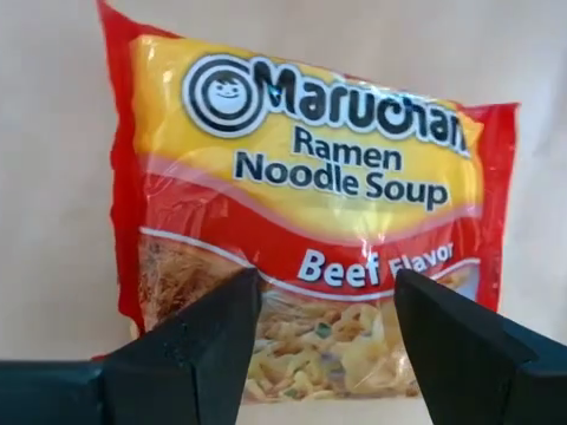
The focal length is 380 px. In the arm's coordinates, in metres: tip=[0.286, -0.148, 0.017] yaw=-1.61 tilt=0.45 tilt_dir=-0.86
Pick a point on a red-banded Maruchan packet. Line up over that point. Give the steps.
Red-banded Maruchan packet: pixel (311, 175)
Where the gripper would land: (324, 283)
Offset right in the image ~ -0.004 m
Offset up in the image ~ 0.031 m
Image right, in the arm's axes = (cos(yaw), sin(yaw)) = (cos(-1.61), sin(-1.61)) = (-0.039, -0.999)
Image up, in the arm's axes = (-sin(yaw), cos(yaw)) = (0.999, -0.039)
Move = offset right * image right + offset up * image up = -0.004 * (-0.039, -0.999) + 0.031 * (0.999, -0.039) = (0.031, 0.003) m
Goal = tip + move = (0.286, -0.148) + (0.031, 0.003) = (0.317, -0.145) m
Distance to move = sqrt(0.031**2 + 0.003**2) = 0.031 m
Lined up before the move (within 0.02 m)? 0.031 >= 0.02, so no
